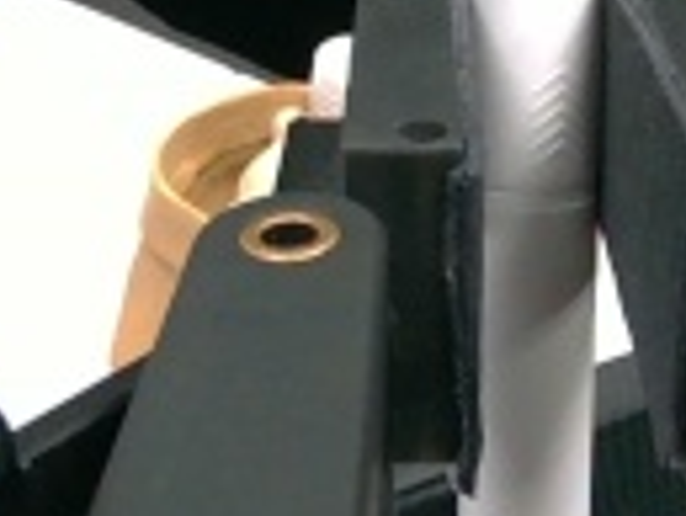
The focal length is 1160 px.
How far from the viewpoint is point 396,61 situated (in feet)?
0.314

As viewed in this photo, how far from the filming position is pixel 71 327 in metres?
0.361

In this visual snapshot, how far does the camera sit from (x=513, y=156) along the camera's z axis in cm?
10.9

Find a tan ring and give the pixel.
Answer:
(204,194)

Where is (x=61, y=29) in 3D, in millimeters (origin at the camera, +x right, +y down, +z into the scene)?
(-119, -98, 496)

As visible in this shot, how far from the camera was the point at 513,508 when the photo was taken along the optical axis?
11.6 cm

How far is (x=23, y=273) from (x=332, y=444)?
331 mm

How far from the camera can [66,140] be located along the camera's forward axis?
0.436 meters

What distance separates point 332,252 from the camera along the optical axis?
0.078m

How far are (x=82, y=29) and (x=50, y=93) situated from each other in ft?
0.173

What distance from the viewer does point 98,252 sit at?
0.389 meters

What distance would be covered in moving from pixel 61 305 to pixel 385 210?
29.8 cm

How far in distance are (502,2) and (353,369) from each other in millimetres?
53

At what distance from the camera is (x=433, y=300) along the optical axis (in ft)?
0.284

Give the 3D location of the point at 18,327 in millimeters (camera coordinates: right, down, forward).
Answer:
(-95, 19, 359)
